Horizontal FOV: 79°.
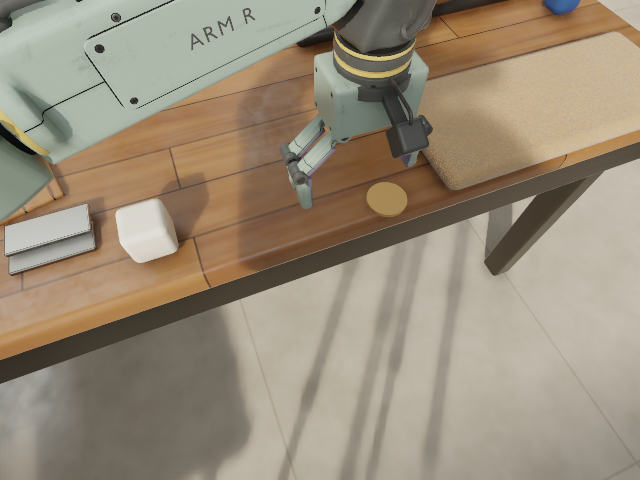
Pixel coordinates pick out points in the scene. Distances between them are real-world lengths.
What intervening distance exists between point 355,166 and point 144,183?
32.5 cm

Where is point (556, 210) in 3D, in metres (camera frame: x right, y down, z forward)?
(0.622, -0.078, 1.029)

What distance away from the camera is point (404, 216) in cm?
59.5

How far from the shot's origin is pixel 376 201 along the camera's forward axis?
0.57 m

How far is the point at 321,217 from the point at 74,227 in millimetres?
339

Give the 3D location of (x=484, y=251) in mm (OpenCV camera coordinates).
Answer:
(603, 42, 1435)

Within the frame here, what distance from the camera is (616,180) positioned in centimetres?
161.2

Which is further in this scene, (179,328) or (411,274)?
(411,274)

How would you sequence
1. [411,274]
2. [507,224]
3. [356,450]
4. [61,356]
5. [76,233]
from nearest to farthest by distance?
[76,233] < [61,356] < [356,450] < [411,274] < [507,224]

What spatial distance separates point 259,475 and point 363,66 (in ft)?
3.66

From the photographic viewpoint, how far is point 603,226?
1.50 m

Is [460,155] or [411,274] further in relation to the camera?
[411,274]

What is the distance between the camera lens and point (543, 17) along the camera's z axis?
2.729 ft

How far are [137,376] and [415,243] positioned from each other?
1030 millimetres

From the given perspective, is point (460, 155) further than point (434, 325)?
No

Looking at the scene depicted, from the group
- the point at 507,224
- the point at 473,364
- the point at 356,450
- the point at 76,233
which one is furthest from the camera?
the point at 507,224

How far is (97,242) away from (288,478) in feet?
2.83

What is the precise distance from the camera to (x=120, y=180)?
59.7 cm

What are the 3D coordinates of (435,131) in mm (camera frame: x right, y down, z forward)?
(179, -169, 608)

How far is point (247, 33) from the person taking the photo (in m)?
0.21

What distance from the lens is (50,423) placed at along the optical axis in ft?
3.71

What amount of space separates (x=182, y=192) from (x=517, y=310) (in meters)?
1.18

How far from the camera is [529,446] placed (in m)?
1.11
